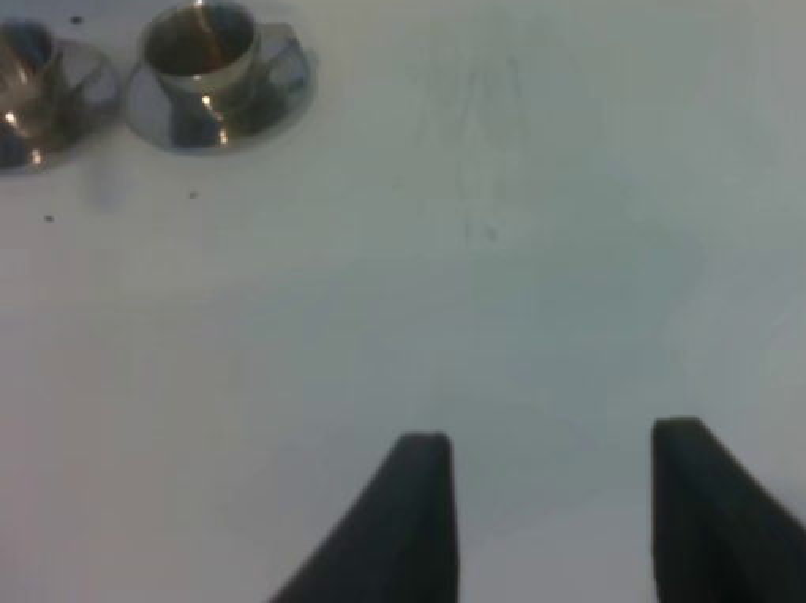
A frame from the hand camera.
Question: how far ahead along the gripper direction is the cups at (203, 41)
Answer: 38.8 centimetres

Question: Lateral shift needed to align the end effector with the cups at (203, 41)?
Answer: 15.5 centimetres left

